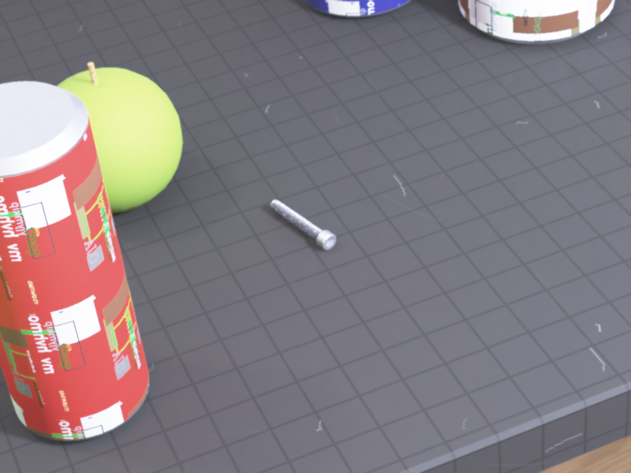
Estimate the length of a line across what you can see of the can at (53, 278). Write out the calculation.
Actual size ≈ 13.9 cm
Opposite edges: (8, 83), (90, 438)
Size in the image = √((90 - 8)² + (438 - 83)²) = 364 px
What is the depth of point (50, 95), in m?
0.510
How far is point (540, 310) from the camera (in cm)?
60.1
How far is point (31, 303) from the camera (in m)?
0.519
